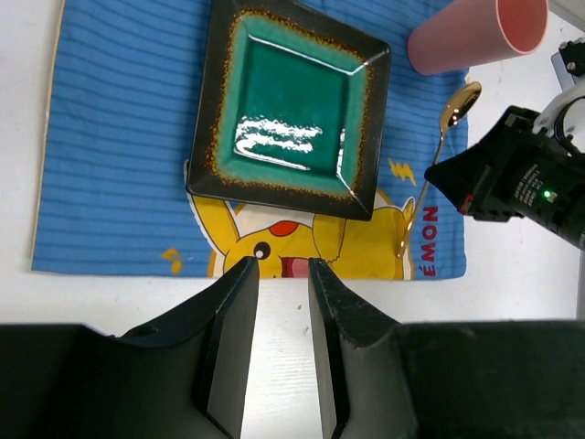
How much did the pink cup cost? The photo doesn't show the cup's price, so I can't tell.
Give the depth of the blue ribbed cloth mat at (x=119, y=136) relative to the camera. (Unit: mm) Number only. 305
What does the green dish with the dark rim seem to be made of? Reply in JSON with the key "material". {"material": "glazed ceramic"}
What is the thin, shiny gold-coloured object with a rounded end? A spoon
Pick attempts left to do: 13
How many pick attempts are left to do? There are 13 pick attempts left to do.
